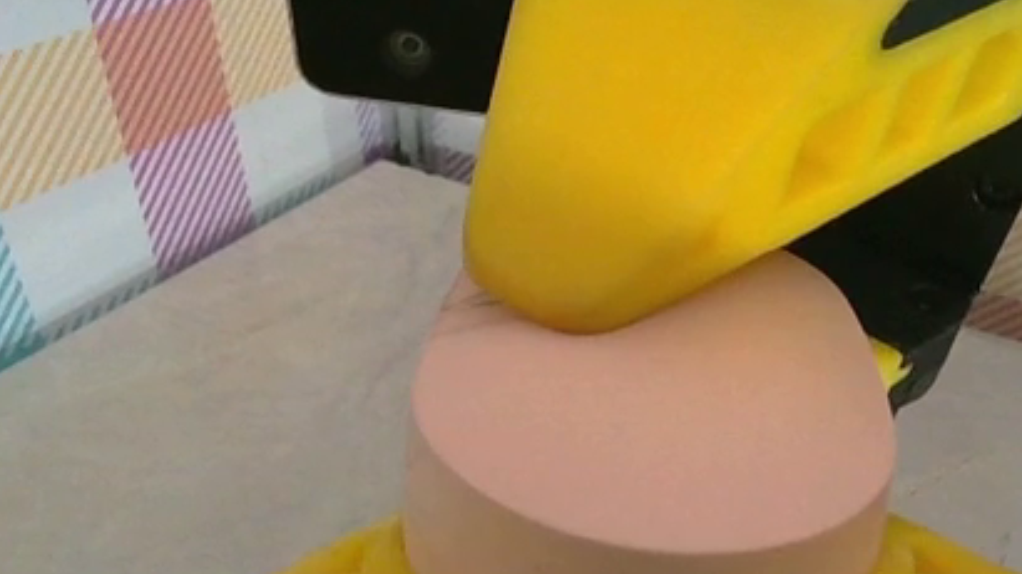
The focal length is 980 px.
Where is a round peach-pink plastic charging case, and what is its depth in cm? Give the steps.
Location: (650, 460)
Edges: (407, 530), (885, 499)
Span in pixels = √((885 − 407)² + (530 − 499)²) = 479 px
Real span ≈ 3.5 cm
Depth = focal length × real span / span in pixels = 980 × 3.5 / 479 = 7.2 cm
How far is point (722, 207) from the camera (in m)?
0.078
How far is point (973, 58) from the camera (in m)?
0.099
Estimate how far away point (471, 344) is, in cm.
7.9
